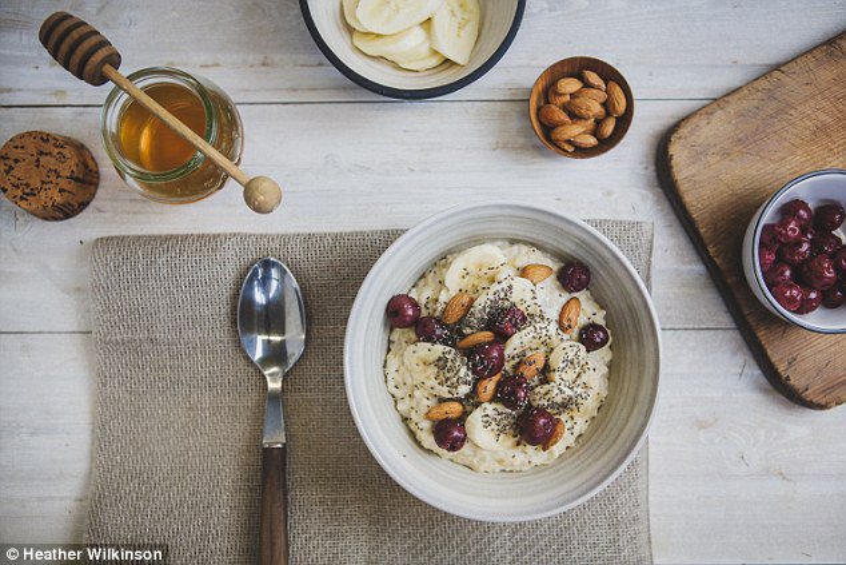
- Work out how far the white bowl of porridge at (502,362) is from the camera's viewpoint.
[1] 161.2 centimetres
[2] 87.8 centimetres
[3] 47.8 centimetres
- 3
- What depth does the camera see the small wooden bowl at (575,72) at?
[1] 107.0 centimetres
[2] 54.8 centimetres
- 2
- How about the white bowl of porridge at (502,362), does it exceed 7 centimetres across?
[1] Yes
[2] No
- 1
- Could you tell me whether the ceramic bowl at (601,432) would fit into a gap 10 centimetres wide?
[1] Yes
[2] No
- 2
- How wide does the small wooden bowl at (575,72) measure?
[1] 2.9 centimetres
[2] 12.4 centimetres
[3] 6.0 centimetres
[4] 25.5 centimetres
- 3
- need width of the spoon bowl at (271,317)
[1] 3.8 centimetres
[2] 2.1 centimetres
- 1
